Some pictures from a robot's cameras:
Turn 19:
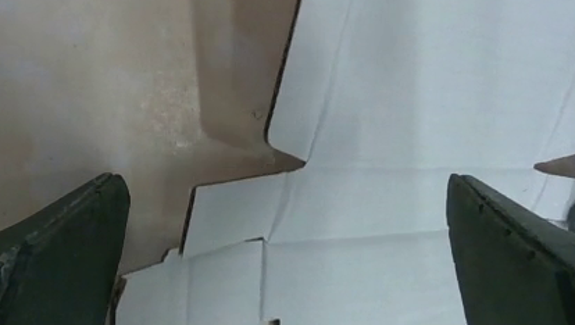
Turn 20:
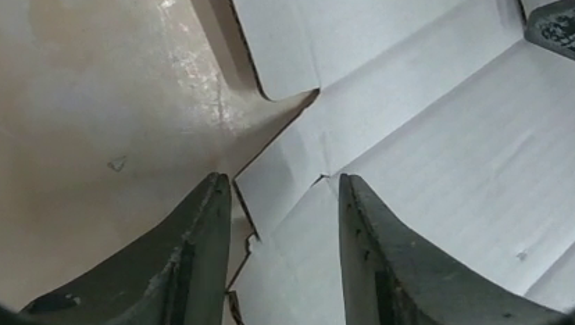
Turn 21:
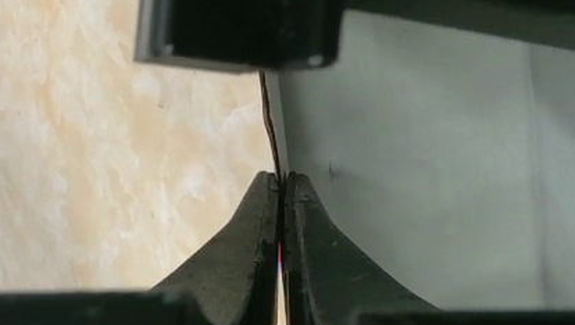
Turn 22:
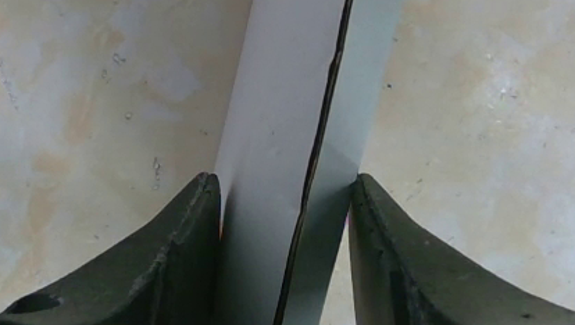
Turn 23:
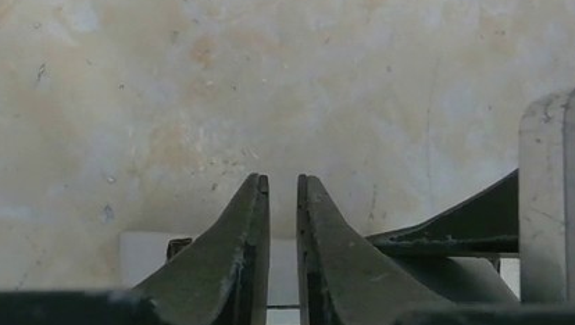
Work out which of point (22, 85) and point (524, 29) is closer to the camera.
point (22, 85)
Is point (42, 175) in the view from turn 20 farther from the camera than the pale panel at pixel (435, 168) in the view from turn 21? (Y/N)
N.
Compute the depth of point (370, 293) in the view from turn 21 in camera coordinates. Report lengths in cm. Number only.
8
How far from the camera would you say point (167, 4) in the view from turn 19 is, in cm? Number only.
16
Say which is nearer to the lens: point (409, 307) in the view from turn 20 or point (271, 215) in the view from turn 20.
point (409, 307) in the view from turn 20
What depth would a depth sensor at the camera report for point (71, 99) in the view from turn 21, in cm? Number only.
37
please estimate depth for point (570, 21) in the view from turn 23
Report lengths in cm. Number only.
39
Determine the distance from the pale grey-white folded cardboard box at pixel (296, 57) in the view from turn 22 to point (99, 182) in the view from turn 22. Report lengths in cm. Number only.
10
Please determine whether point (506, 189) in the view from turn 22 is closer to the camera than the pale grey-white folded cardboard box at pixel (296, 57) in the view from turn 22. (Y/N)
N.
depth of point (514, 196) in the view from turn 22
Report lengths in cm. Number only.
23
